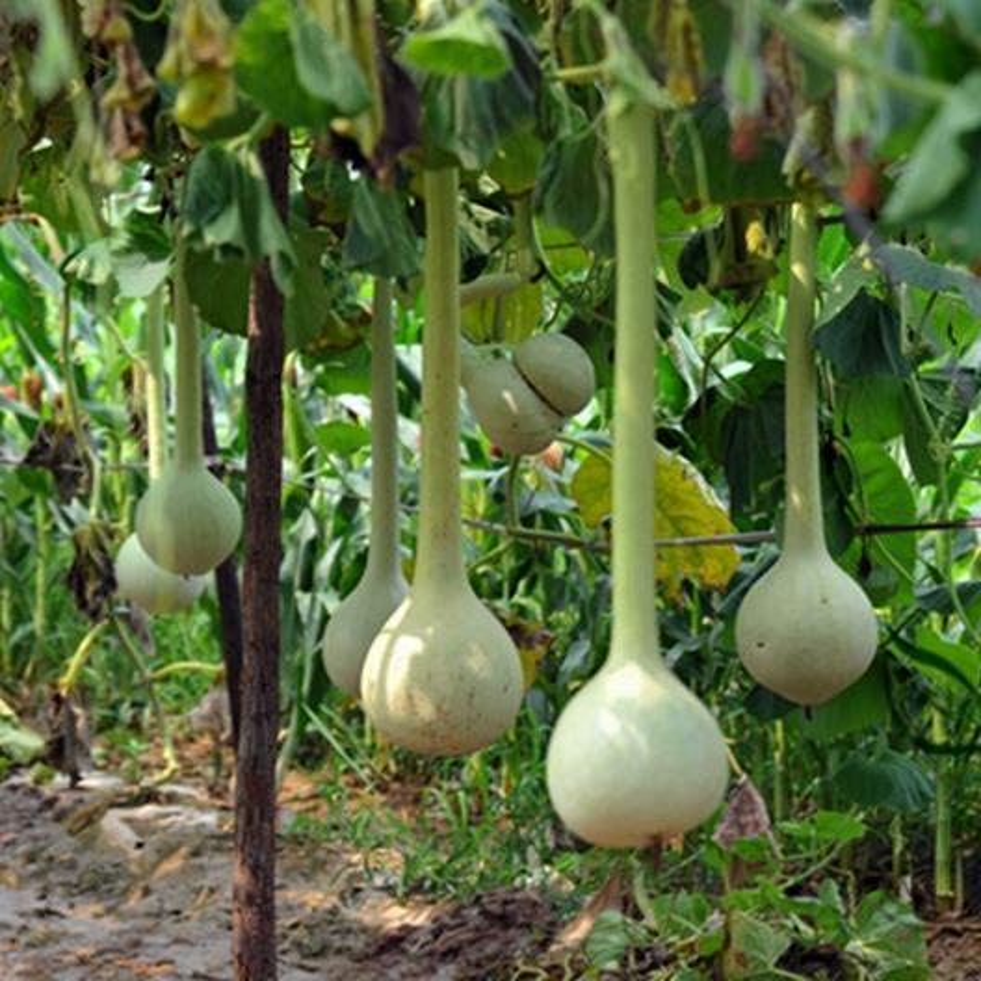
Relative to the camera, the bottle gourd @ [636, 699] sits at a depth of 2.44 metres.
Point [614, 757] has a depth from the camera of 2.42 metres.
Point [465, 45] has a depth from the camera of 2.37 metres.
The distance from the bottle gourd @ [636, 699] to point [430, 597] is 0.53 metres.
